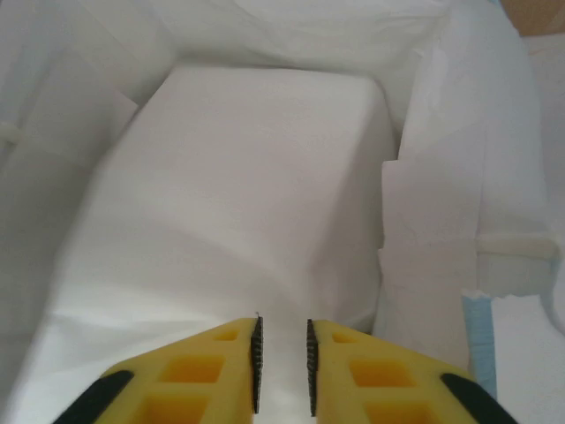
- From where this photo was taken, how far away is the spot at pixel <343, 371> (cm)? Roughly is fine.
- Roughly 7 centimetres from the viewpoint.
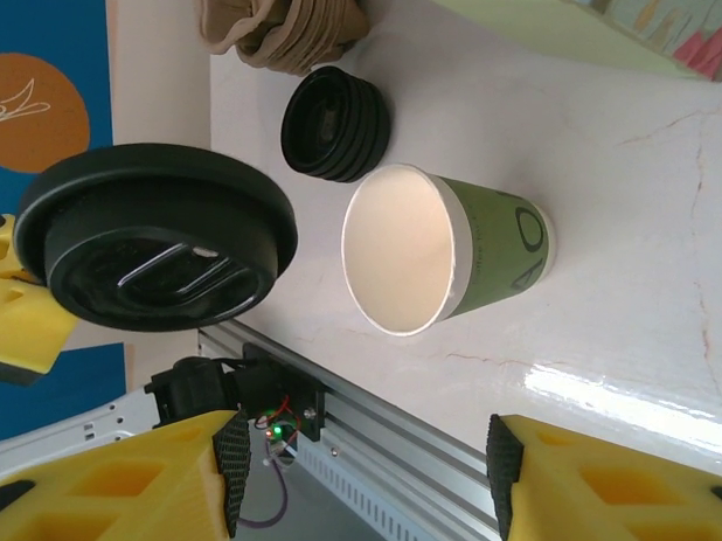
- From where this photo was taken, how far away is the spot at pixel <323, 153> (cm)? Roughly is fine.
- Roughly 39 centimetres from the viewpoint.
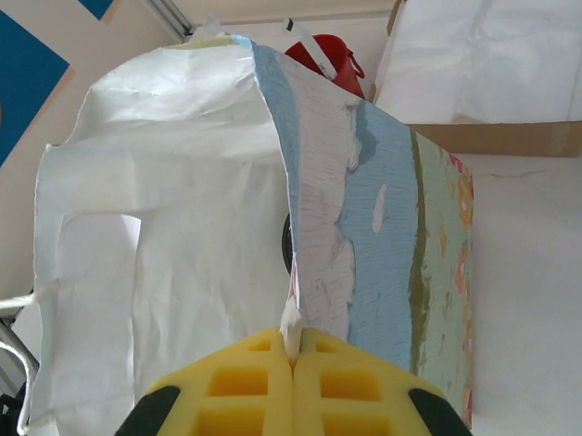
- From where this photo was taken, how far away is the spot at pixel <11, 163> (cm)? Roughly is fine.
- Roughly 65 centimetres from the viewpoint.
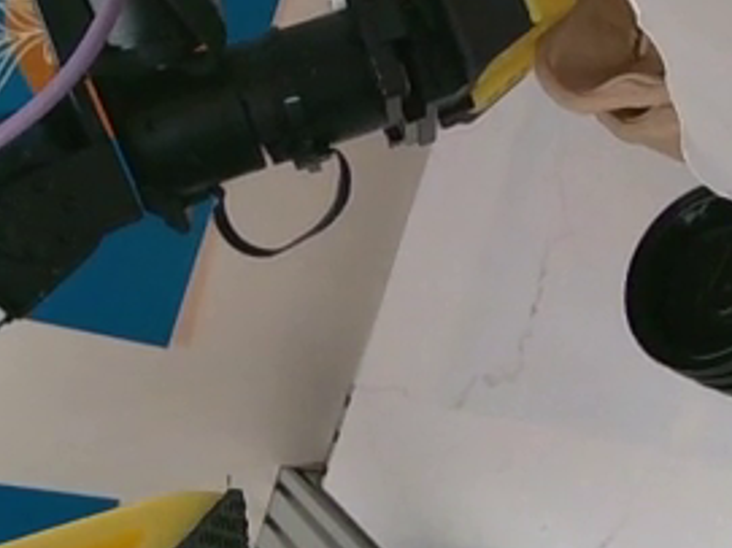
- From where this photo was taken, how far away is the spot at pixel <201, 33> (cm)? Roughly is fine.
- Roughly 43 centimetres from the viewpoint.
